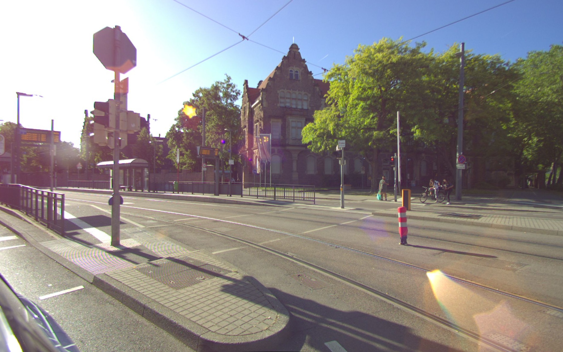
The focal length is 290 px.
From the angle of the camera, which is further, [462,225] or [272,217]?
[272,217]

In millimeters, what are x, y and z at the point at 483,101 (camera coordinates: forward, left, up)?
(23545, -16574, 5794)

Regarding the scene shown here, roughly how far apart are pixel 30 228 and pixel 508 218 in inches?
550

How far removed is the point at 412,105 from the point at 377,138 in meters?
3.56

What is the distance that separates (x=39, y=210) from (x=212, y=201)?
31.3 feet

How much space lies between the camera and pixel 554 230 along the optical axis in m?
7.59

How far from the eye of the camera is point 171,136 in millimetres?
59723

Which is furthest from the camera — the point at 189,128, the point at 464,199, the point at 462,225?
the point at 189,128

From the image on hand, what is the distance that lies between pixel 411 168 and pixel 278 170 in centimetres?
2468

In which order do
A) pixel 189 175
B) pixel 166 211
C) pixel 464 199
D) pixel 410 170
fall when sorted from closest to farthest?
pixel 166 211, pixel 464 199, pixel 189 175, pixel 410 170

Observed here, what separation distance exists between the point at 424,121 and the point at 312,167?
24086 mm

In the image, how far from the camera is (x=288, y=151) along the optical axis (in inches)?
1675

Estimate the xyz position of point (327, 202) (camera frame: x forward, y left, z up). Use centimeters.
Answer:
(1686, -287, -155)

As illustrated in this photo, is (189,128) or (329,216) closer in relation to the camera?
(329,216)

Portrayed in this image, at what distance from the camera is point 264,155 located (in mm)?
34203

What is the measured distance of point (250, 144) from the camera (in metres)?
47.0

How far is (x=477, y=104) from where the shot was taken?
2356 centimetres

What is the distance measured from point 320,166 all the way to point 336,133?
59.2 feet

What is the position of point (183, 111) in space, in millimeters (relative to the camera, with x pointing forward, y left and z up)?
(62198, 19936, 13069)

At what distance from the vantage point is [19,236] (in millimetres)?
7300

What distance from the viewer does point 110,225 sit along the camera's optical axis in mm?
8447

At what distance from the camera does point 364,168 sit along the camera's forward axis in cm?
4014

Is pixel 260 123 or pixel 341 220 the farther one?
pixel 260 123
